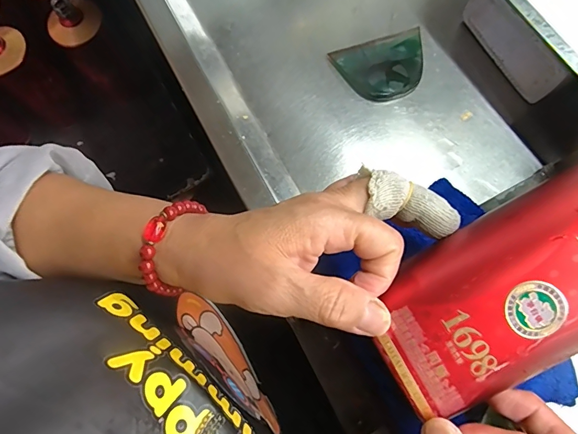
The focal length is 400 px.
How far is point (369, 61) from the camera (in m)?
0.348
